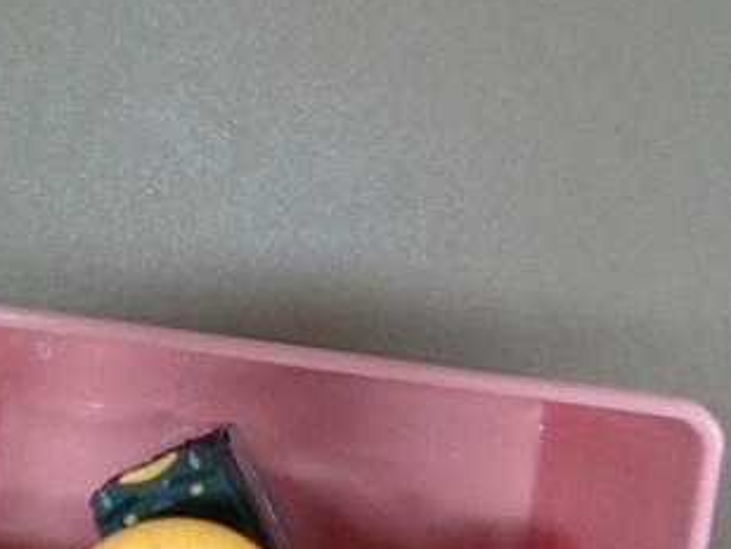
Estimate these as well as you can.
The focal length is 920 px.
In the actual world, point (717, 140) is how far from point (81, 349)? I need it in cm.
16.0
Distance of point (81, 349) from the lens? I need it in cm.
20.9
In this picture, how far from the camera is point (27, 197)? I need it in cm.
20.8
I'd like the distance from the camera to point (287, 67). I need it in cm.
21.4
Can you measure point (287, 67) to point (561, 372)? I need it in cm.
9.8
What distance is there between point (524, 351) and point (27, 197)? I need it in cm.
12.3
Let me know the depth of point (561, 372). I need it in cm.
22.3
